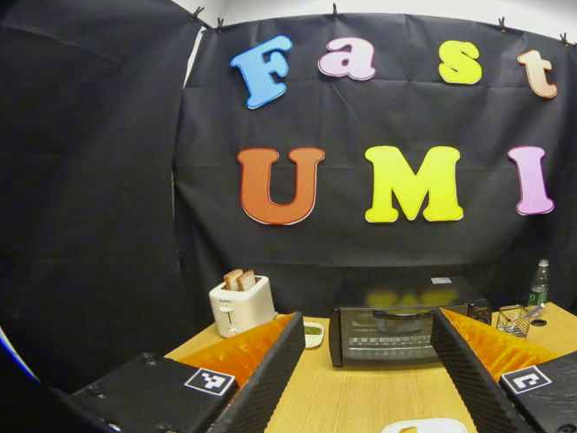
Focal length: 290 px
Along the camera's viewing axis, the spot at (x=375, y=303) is 54.3 cm out.
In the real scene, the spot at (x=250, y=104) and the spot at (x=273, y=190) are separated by 40.3 cm, point to point.
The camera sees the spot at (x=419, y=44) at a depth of 85.8 cm.
